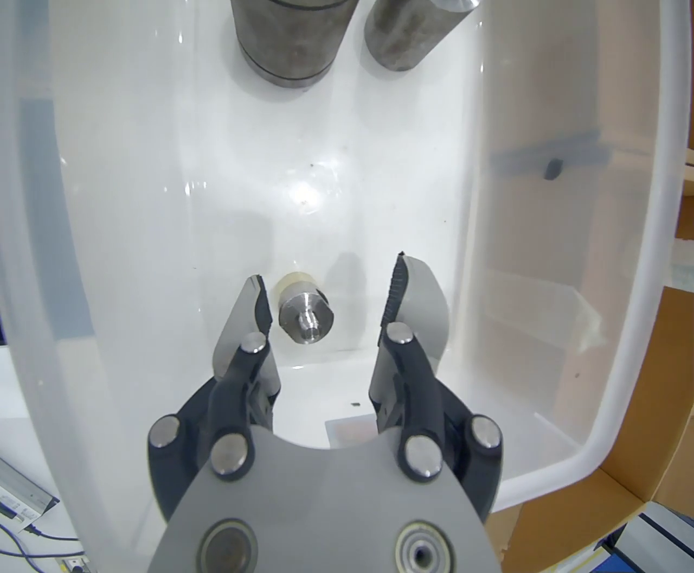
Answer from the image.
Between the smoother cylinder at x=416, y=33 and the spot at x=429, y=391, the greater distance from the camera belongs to the smoother cylinder at x=416, y=33.
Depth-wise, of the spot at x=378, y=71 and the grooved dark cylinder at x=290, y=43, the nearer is the grooved dark cylinder at x=290, y=43.
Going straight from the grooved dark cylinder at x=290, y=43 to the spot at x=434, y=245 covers 13.4 centimeters.
